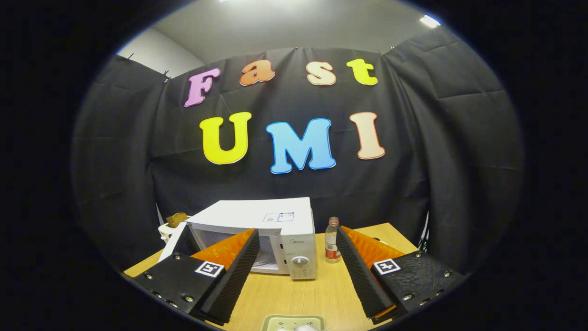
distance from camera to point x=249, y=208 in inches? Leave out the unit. 19.6
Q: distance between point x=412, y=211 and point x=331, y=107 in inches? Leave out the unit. 31.8
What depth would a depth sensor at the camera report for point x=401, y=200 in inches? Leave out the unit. 26.5
